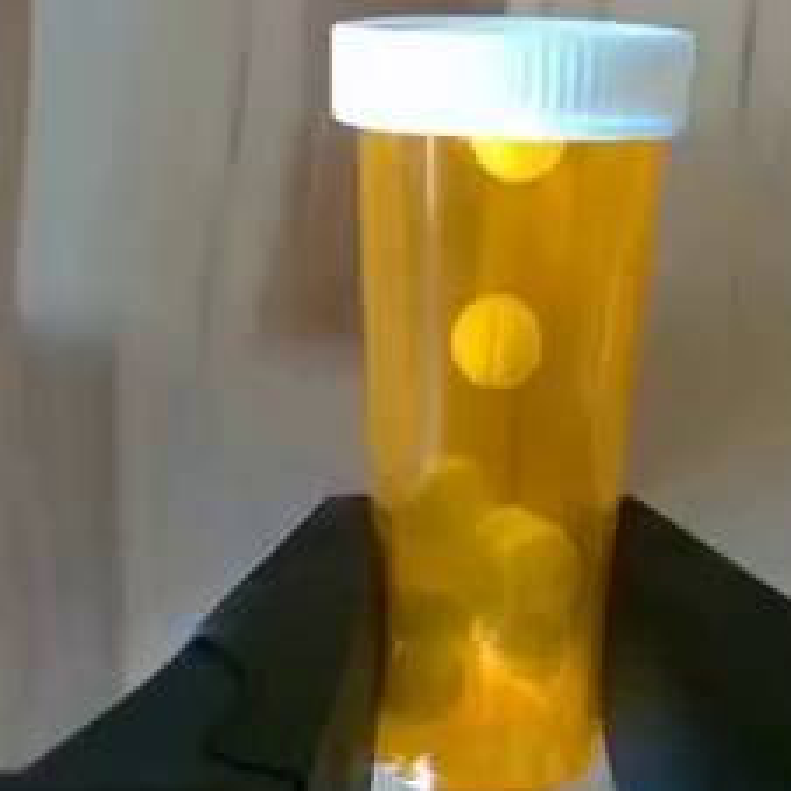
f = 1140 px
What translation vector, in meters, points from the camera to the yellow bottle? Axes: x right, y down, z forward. [0.009, -0.017, 0.082]
